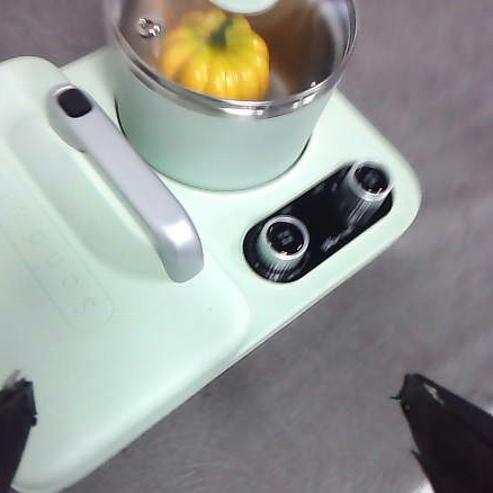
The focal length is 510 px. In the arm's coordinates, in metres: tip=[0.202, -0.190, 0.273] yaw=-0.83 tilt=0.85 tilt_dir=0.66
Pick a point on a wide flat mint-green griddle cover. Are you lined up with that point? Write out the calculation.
Wide flat mint-green griddle cover: at (20, 259)
Spot straight below the gripper: (187, 488)
Offset right in the image ≈ -0.105 m
Offset up in the image ≈ 0.118 m
Image right, in the arm's axes = (cos(yaw), sin(yaw)) = (cos(-0.83), sin(-0.83)) = (0.675, -0.738)
Image up, in the arm's axes = (-sin(yaw), cos(yaw)) = (0.738, 0.675)
Move = offset right × image right + offset up × image up = -0.105 × (0.675, -0.738) + 0.118 × (0.738, 0.675) = (0.016, 0.157) m
Target = tip + move = (0.202, -0.190) + (0.016, 0.157) = (0.218, -0.033) m
Distance to move = √(0.016² + 0.157²) = 0.158 m
Lined up (within 0.02 m)? 0.158 ≥ 0.02, so no
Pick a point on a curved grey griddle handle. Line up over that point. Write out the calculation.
Curved grey griddle handle: at (127, 180)
Spot straight below the gripper: (187, 488)
Offset right in the image ≈ -0.043 m
Offset up in the image ≈ 0.150 m
Image right, in the arm's axes = (cos(yaw), sin(yaw)) = (cos(-0.83), sin(-0.83)) = (0.675, -0.738)
Image up, in the arm's axes = (-sin(yaw), cos(yaw)) = (0.738, 0.675)
Move = offset right × image right + offset up × image up = -0.043 × (0.675, -0.738) + 0.150 × (0.738, 0.675) = (0.082, 0.133) m
Target = tip + move = (0.202, -0.190) + (0.082, 0.133) = (0.284, -0.057) m
Distance to move = √(0.082² + 0.133²) = 0.156 m
Lined up before moving (within 0.02 m)? 0.156 ≥ 0.02, so no
